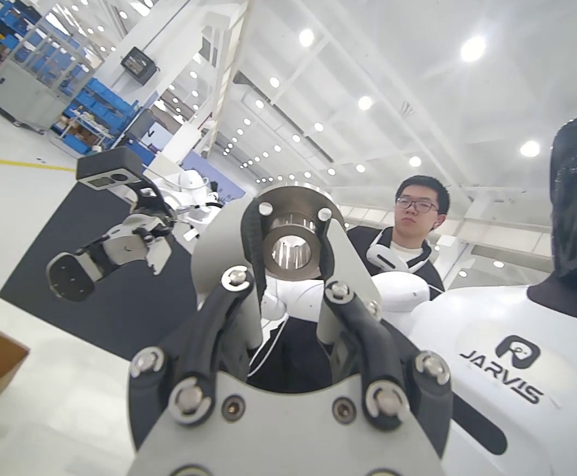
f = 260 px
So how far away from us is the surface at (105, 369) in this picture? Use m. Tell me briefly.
Maybe 0.51 metres.
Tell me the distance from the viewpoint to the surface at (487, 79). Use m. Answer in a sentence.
The surface at (487, 79) sits about 3.04 metres away.
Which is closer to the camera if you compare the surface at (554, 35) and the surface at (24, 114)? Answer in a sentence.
That would be the surface at (554, 35).
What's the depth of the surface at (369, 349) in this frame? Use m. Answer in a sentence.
The depth is 0.07 metres.
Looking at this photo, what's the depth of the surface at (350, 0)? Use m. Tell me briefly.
Somewhere near 3.16 metres.
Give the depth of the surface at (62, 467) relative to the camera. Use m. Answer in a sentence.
Its depth is about 0.32 metres.
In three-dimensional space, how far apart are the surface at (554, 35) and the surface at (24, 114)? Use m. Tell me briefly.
Roughly 7.66 metres.
